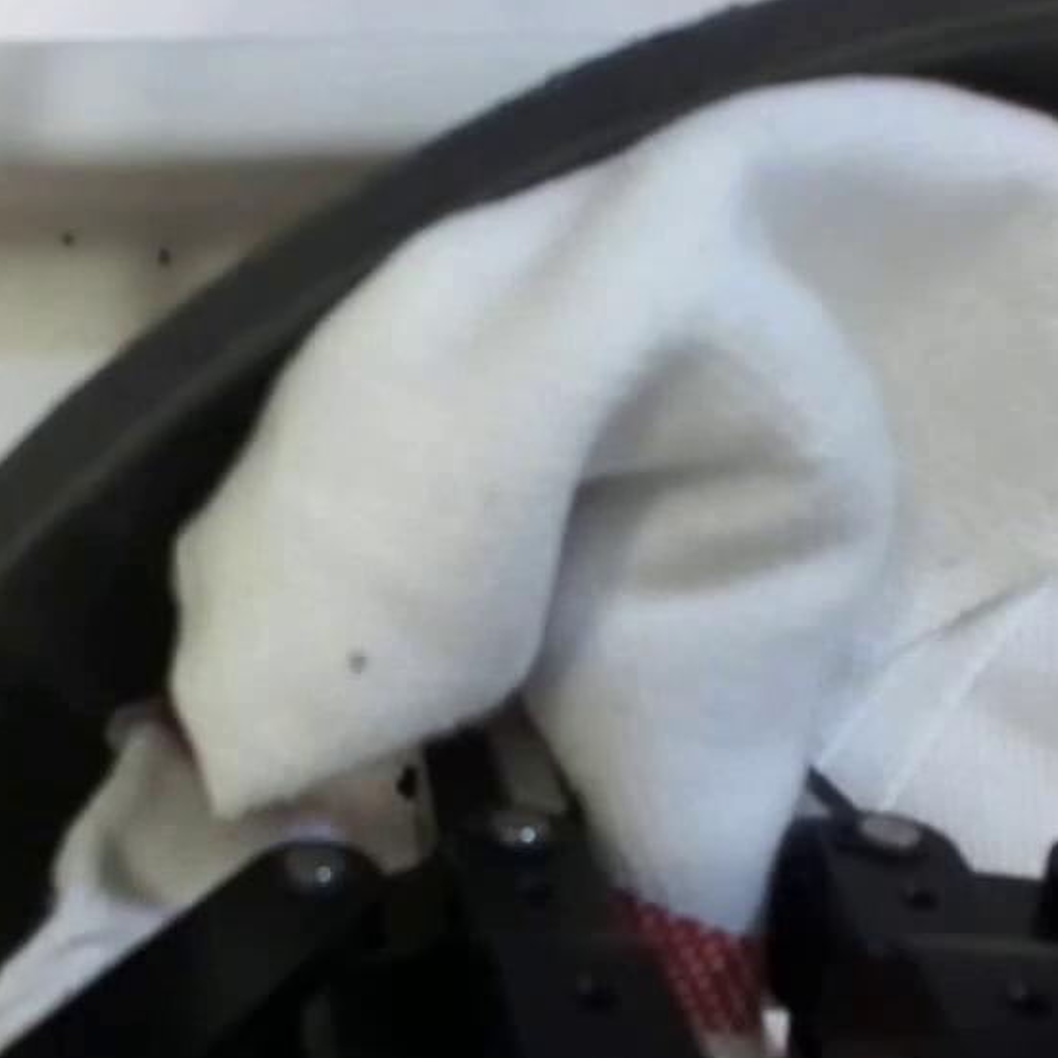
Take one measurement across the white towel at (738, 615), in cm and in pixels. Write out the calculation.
True size ≈ 7.7 cm
Edges: (673, 909), (859, 79)
Size in pixels = √((859 - 673)² + (909 - 79)²) = 851 px
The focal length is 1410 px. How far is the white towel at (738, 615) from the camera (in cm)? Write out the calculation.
Depth = focal length · true size / size in pixels = 1410 · 7.7 / 851 = 12.8 cm
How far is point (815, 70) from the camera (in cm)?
12.6
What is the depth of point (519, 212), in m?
0.126
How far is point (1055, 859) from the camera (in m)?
0.121
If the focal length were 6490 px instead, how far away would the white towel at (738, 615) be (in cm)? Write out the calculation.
Depth = focal length · true size / size in pixels = 6490 · 7.7 / 851 = 58.7 cm
